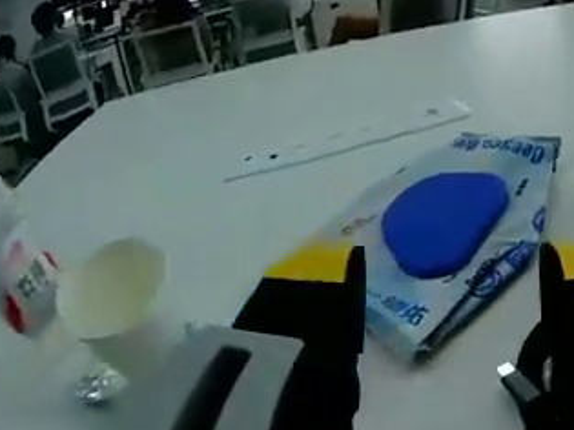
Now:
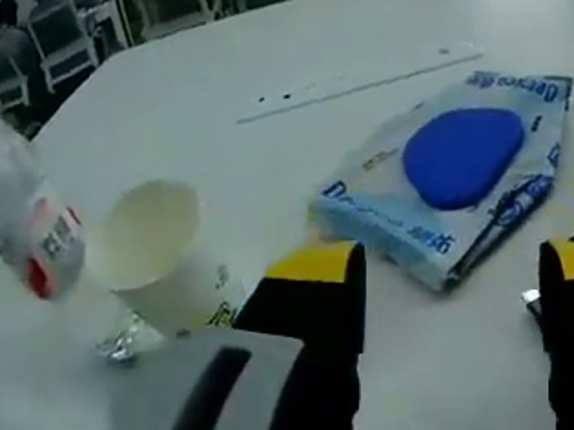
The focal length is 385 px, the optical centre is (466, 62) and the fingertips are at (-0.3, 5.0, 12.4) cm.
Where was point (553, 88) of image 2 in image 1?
[539, 149]
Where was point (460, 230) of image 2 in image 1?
[435, 301]
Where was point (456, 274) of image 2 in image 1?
[428, 346]
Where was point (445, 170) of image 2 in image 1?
[425, 237]
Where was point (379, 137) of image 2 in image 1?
[363, 202]
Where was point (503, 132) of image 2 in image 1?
[487, 196]
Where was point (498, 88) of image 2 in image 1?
[483, 151]
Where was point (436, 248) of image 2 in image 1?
[408, 319]
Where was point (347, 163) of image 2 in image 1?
[327, 227]
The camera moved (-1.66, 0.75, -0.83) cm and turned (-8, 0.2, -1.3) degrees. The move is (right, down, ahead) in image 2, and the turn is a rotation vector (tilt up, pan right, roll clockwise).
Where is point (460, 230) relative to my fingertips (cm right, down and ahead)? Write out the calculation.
Same point in image 1: (435, 301)
Lens distortion: too large to triangulate
Depth by eye ≈ 20.6 cm
Right of the camera ≈ -0.3 cm
Down from the camera ≈ 9.6 cm
From the fingertips = (right, down, depth) - fingertips = (-0.3, 9.6, 20.6) - (-0.3, 5.0, 12.4) = (0.0, 4.6, 8.2) cm
Between the fingers? no
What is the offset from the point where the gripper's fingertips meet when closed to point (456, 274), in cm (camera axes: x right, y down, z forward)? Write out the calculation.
Same point in image 1: (428, 346)
Lens distortion: too large to triangulate
Depth by eye ≈ 18.3 cm
Right of the camera ≈ -0.5 cm
Down from the camera ≈ 11.3 cm
From the fingertips = (right, down, depth) - fingertips = (-0.5, 11.3, 18.3) - (-0.3, 5.0, 12.4) = (-0.2, 6.3, 5.9) cm
Between the fingers? no
